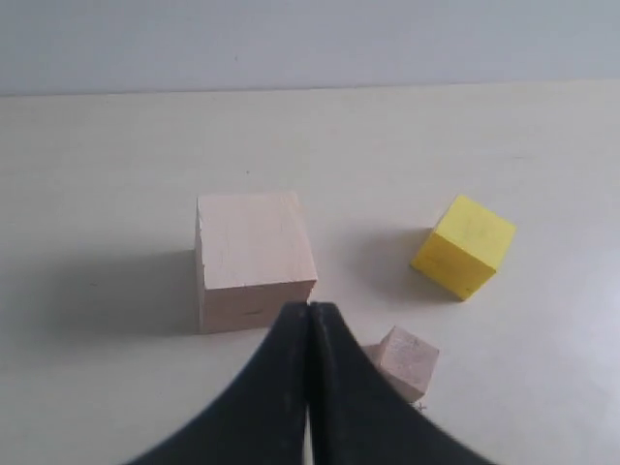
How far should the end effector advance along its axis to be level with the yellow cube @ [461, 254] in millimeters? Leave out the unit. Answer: 272
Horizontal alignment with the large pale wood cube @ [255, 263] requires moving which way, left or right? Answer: left
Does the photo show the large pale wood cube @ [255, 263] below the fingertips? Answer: No.
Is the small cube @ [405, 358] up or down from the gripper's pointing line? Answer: down
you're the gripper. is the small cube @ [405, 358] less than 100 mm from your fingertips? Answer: No.
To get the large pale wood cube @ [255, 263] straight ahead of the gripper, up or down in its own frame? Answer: down
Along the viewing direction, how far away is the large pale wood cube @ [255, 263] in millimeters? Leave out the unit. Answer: 338
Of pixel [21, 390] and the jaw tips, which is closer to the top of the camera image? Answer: The jaw tips.
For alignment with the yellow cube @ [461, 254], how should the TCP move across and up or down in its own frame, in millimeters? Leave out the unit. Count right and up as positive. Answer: 130, -108
